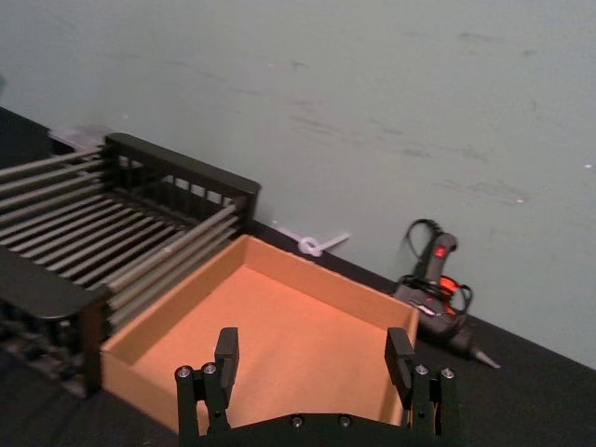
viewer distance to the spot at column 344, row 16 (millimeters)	386
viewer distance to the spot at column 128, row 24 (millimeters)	511
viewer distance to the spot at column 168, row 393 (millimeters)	236
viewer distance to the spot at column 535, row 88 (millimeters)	335
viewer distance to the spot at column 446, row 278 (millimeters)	394
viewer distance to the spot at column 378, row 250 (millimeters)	466
